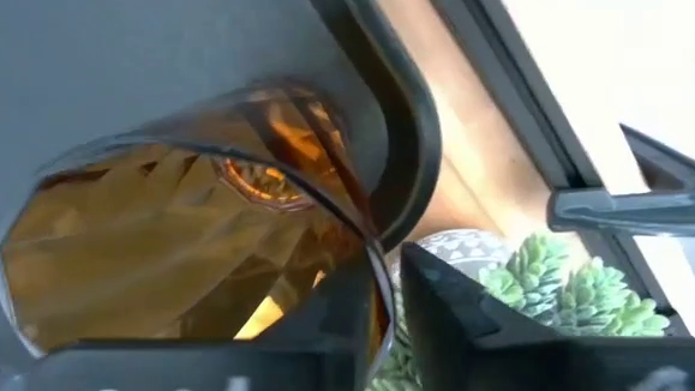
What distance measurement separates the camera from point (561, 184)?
0.214m

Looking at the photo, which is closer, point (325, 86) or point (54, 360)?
point (54, 360)

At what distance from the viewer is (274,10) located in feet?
0.581

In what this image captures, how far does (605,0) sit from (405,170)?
144mm

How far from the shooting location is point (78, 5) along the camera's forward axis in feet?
0.585

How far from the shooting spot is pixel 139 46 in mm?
185

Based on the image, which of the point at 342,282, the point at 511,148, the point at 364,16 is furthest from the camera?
the point at 511,148

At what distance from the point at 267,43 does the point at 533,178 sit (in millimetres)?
157

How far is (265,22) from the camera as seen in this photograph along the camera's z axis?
0.180 metres

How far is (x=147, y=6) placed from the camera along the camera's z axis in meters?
0.179

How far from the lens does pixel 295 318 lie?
6.5 cm

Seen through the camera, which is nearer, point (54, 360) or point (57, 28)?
point (54, 360)

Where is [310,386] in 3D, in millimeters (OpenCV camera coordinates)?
(-3, 18, 37)

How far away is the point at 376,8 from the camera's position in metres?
0.170

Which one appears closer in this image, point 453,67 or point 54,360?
point 54,360

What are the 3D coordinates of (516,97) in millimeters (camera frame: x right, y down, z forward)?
(84, -49, 190)

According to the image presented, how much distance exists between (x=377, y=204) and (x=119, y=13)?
0.160m

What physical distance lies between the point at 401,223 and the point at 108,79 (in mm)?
172

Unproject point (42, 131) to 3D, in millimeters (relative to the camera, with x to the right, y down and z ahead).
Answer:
(-160, -34, 204)

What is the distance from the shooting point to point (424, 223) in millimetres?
228

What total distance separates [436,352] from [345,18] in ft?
0.489

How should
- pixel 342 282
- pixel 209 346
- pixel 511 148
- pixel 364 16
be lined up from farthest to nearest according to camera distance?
pixel 511 148
pixel 364 16
pixel 342 282
pixel 209 346

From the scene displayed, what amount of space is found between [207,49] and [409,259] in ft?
0.494
